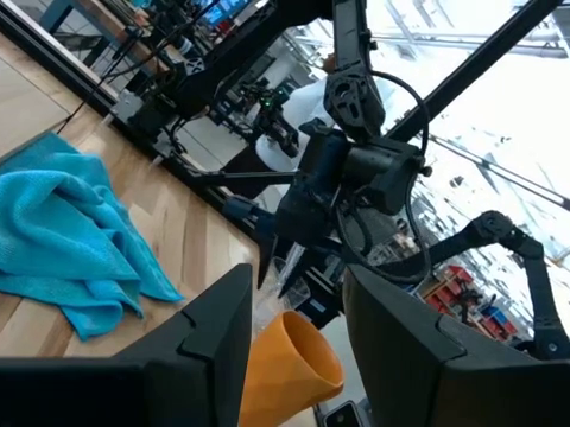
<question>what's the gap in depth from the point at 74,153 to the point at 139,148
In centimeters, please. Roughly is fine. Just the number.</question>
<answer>24</answer>
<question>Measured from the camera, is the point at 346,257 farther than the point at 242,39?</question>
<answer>no</answer>
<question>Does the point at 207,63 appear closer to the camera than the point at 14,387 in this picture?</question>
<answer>no</answer>
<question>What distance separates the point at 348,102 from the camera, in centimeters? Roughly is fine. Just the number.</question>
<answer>45</answer>
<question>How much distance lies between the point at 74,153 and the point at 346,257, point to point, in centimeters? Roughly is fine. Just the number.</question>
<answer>34</answer>
